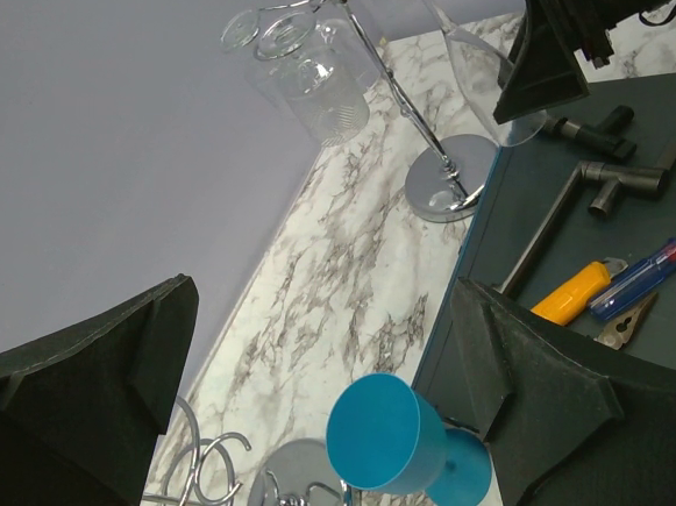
(1) How far does the orange utility knife sit from the gripper fingertips?
1: 34.8cm 2: 119.5cm 3: 64.5cm
Solution: 1
